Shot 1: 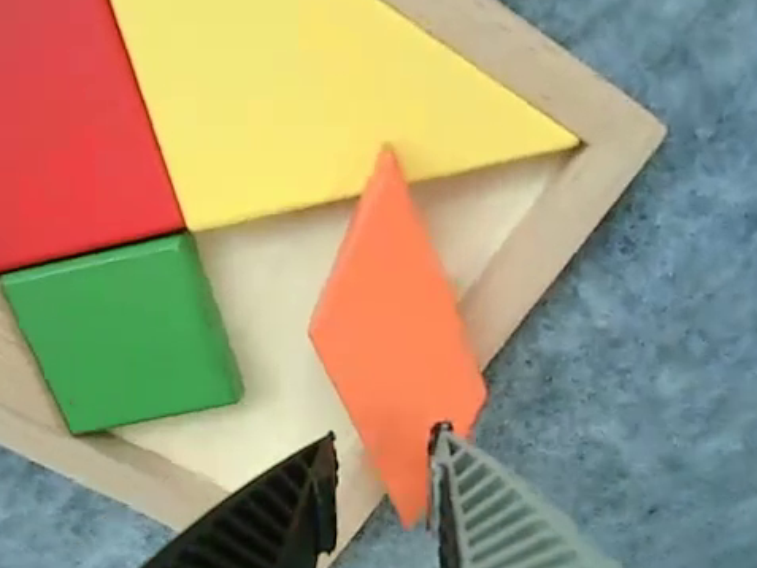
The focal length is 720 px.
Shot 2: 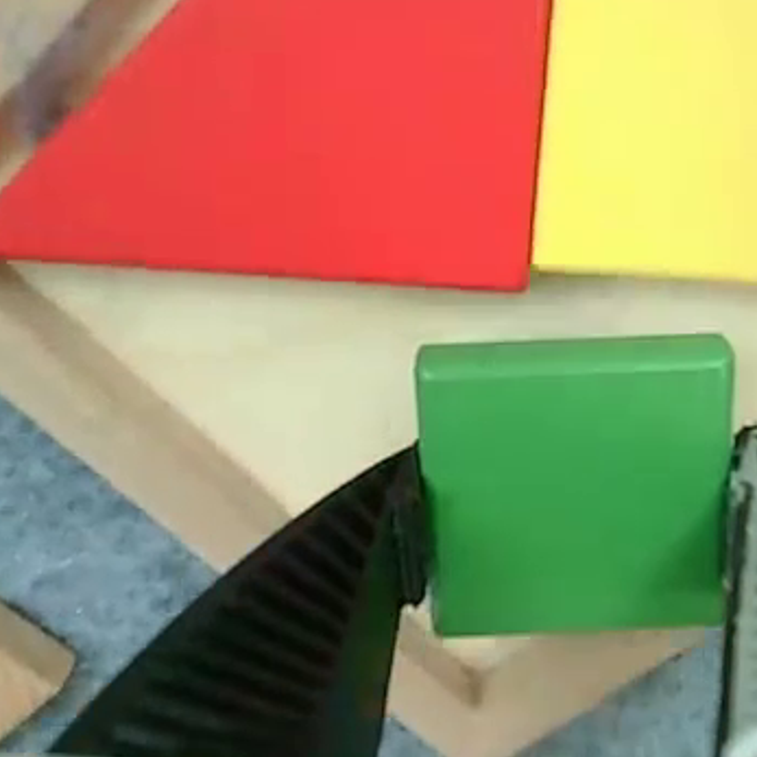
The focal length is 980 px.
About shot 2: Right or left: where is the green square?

Right.

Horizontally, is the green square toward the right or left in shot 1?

Left.

